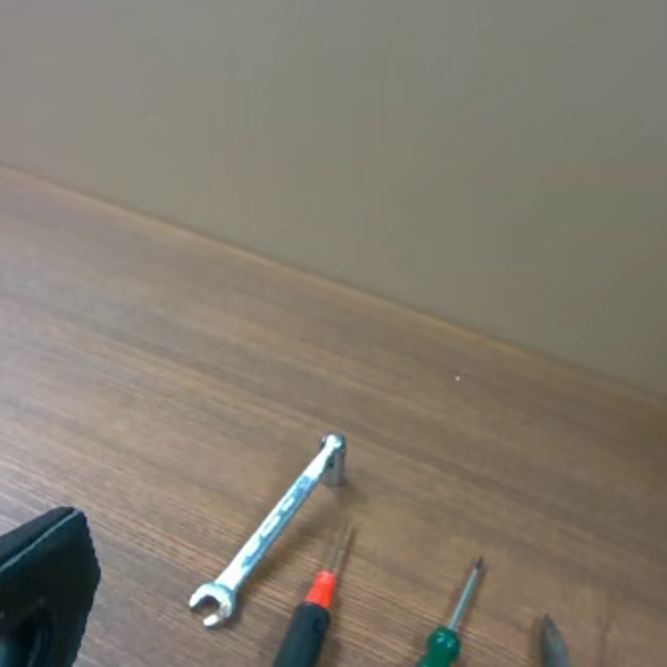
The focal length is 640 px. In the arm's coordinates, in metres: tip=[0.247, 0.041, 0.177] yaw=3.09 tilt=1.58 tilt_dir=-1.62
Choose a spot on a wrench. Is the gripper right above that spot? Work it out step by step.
Wrench: at (274, 525)
Spot straight below the gripper: below the image
Gap right in the image ≈ -0.026 m
Gap up in the image ≈ 0.180 m
Image right, in the arm's axes = (cos(yaw), sin(yaw)) = (cos(3.09), sin(3.09)) = (-0.999, 0.052)
Image up, in the arm's axes = (-sin(yaw), cos(yaw)) = (-0.052, -0.999)
Move = gap right * image right + gap up * image up = -0.026 * (-0.999, 0.052) + 0.180 * (-0.052, -0.999) = (0.017, -0.181) m
Goal = tip + move = (0.247, 0.041) + (0.017, -0.181) = (0.264, -0.140) m
Length of the move = sqrt(0.017^2 + (-0.181)^2) = 0.182 m
Lined up (within 0.02 m)? 0.182 >= 0.02, so no
